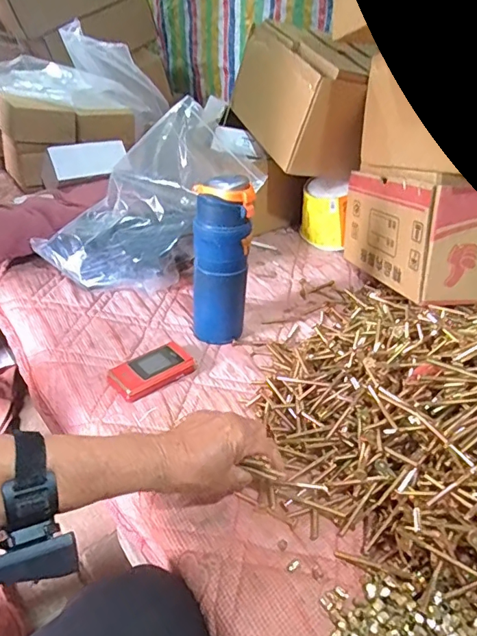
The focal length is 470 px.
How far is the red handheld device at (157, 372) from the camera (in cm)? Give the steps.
Edges: (115, 389), (188, 353)
Physical size ≈ 10.6 cm
Size in the image = √((188 - 115)² + (389 - 353)²) = 81 px
Distance from the camera = focal length · physical size / size in the image = 470 · 10.6 / 81 = 61.5 cm
